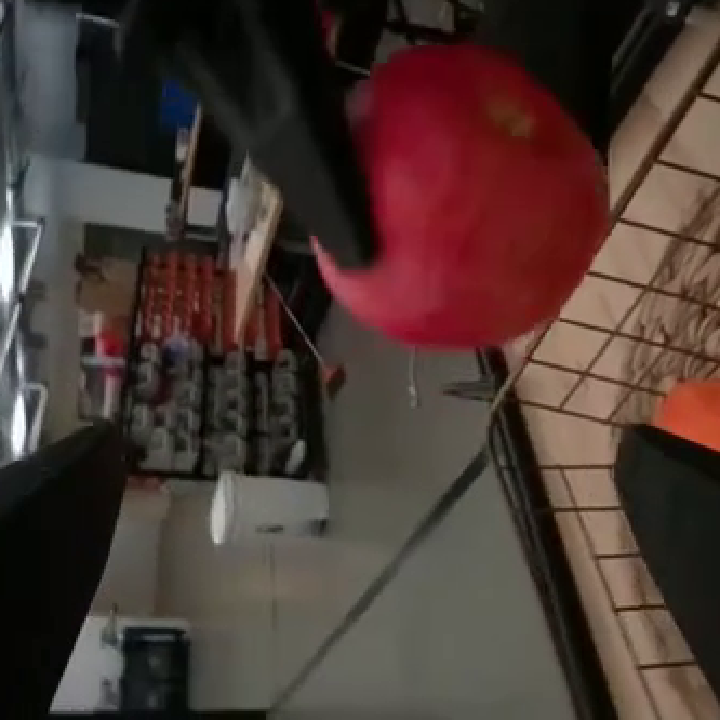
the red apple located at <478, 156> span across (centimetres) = 5.9
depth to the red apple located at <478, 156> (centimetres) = 14.7
